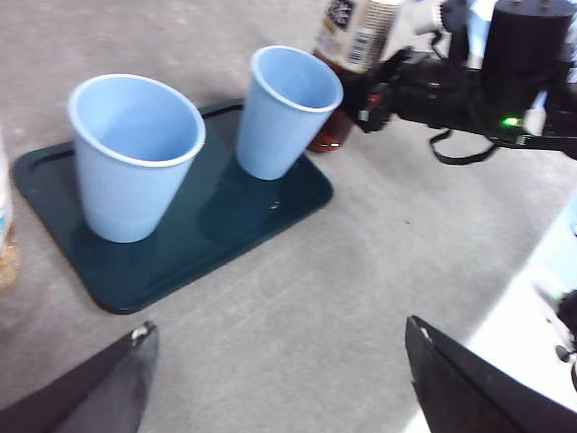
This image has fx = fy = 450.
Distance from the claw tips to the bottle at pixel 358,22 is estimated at 0.36 m.
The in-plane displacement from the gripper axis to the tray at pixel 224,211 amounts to 0.06 m to the left and 0.06 m down.
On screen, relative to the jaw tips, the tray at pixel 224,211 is higher.
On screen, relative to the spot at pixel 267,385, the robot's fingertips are higher.
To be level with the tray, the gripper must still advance 0.29 m.
